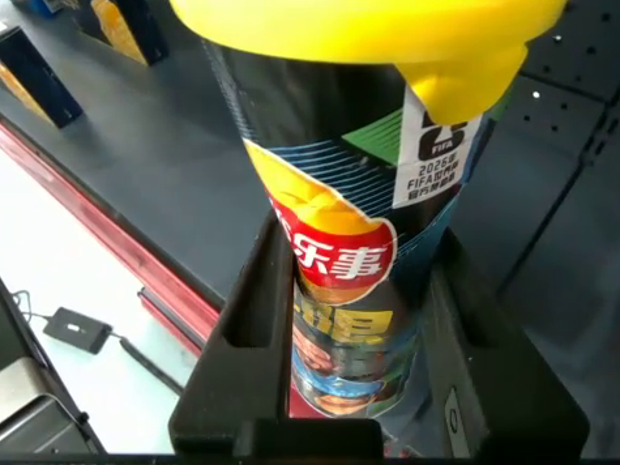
The spot at pixel (347, 225): less than 3 centimetres from camera? no
What's the distance to the spot at pixel (257, 401) from the camera position (cm)? Round it. Write numbers in words. seven centimetres
Depth-wise, the spot at pixel (16, 274) or the spot at pixel (8, 184): which comes first? the spot at pixel (16, 274)
So how far away from us is the spot at pixel (606, 52) in this picture (cm)? Round it. Write numbers in words. twenty-eight centimetres
Is the separation between the spot at pixel (563, 338) and the camera under 10 centimetres? no
